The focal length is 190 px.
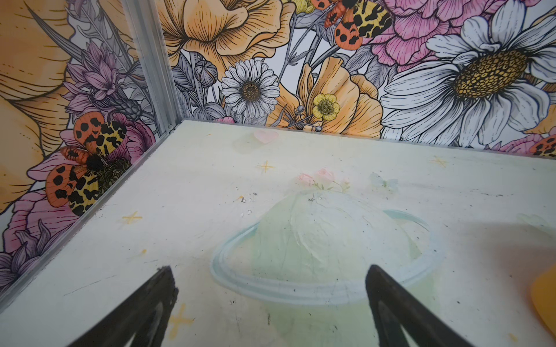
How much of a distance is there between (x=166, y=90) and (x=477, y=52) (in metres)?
0.593

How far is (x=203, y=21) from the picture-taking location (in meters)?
0.365

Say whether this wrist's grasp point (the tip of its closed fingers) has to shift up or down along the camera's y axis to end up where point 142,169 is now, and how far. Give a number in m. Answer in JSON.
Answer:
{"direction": "up", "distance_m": 0.047}

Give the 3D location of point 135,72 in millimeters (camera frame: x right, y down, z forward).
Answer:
(-255, -168, 367)

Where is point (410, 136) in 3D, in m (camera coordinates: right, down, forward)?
(0.316, -0.066, 0.442)

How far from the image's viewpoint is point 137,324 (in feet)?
0.229

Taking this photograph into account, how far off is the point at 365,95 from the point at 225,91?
0.986 feet

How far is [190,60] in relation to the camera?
1.334 feet

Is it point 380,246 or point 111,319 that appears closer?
point 111,319

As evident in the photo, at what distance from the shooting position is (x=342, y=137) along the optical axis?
0.412 meters

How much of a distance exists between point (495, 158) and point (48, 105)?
28.77 inches

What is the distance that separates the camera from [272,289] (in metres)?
0.191

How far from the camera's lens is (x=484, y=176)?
1.117ft

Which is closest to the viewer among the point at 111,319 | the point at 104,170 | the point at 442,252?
the point at 111,319

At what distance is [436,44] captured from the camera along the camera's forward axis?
34.1cm

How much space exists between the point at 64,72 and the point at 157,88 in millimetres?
170

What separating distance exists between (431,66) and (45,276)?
60.8 centimetres

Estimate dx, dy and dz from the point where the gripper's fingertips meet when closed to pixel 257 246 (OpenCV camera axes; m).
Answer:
(-0.016, 0.034, 0.129)

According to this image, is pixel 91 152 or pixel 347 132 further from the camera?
pixel 347 132

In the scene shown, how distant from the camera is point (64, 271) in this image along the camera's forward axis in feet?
0.634

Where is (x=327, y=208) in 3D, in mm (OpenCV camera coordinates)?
(77, 53, 269)

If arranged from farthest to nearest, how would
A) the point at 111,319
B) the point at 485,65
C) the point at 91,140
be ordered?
the point at 485,65 → the point at 91,140 → the point at 111,319

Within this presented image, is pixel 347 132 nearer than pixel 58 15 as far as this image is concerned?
No

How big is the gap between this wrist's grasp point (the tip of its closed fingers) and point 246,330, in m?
0.109

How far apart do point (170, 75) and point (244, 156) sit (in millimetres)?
252

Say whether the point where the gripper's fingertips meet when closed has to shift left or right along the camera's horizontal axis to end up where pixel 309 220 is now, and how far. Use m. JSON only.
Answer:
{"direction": "right", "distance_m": 0.049}

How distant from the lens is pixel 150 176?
11.78 inches
